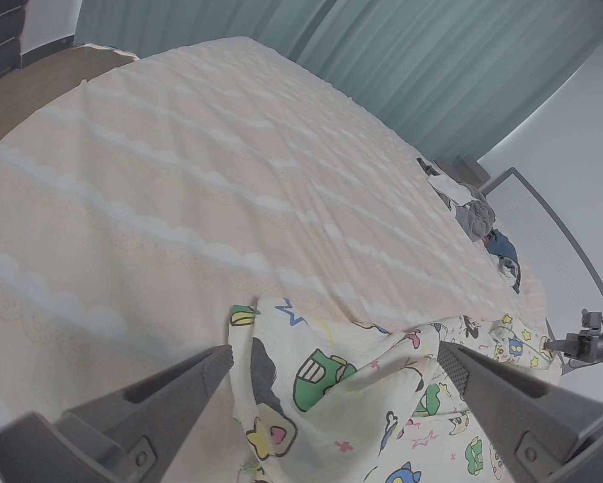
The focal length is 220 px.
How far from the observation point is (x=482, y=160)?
150.7cm

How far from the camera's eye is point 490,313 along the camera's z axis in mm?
368

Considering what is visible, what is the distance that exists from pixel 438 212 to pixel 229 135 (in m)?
0.590

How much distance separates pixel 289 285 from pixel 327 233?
0.278 ft

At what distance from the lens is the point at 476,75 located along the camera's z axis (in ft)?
3.158

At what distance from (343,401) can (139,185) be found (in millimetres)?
213

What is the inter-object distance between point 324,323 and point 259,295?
0.172 feet

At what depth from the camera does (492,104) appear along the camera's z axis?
110.2cm

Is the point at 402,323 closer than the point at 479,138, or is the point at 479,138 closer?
the point at 402,323

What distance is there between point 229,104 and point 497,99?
1956 mm

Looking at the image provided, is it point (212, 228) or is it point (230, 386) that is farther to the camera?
point (212, 228)

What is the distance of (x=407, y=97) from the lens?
117.7 cm

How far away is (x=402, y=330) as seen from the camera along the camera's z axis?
208 mm

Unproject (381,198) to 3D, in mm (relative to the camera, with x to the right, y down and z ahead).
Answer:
(148, -80, 384)

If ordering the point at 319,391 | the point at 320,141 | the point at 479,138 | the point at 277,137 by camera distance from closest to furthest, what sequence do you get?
the point at 319,391
the point at 277,137
the point at 320,141
the point at 479,138

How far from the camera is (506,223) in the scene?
3.881ft

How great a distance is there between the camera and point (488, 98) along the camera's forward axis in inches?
42.25

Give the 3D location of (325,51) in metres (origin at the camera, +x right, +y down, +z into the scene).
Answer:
(0.099, -1.098, 1.014)

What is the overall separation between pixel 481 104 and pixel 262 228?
1926mm

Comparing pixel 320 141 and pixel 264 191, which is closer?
pixel 264 191

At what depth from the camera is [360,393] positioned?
10.3 cm

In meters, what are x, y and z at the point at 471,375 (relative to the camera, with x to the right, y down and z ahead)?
(0.061, 0.051, 0.058)

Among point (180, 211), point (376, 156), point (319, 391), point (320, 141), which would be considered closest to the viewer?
point (319, 391)
